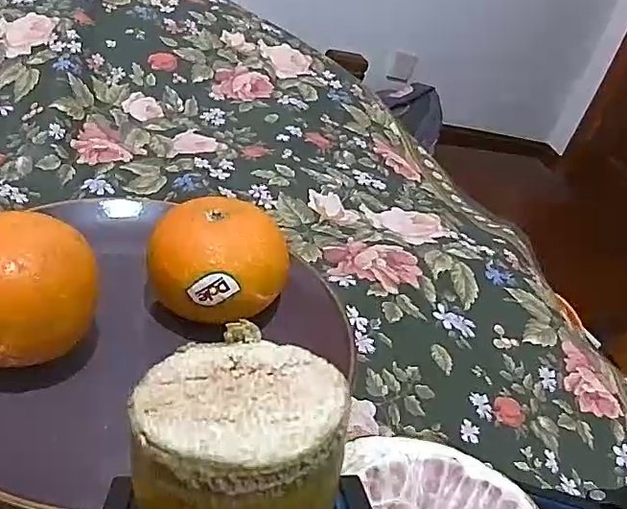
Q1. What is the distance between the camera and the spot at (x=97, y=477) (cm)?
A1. Estimated at 18 cm.

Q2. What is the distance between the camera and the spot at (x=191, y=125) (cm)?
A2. Estimated at 47 cm.

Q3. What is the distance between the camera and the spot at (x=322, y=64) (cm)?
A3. Estimated at 61 cm.

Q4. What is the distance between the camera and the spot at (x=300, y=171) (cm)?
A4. Estimated at 42 cm.

